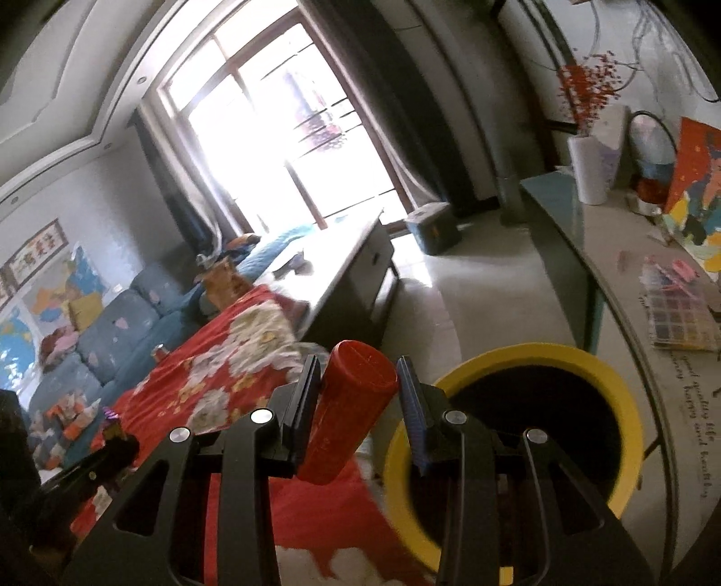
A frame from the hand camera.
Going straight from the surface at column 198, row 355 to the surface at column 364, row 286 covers 0.8 m.
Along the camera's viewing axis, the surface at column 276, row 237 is 2.1 m out.
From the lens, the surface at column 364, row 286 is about 1.2 m away.
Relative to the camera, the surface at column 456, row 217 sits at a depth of 1.8 m.
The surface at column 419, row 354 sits 1.1 m from the camera.
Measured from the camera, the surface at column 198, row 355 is 0.6 m away.
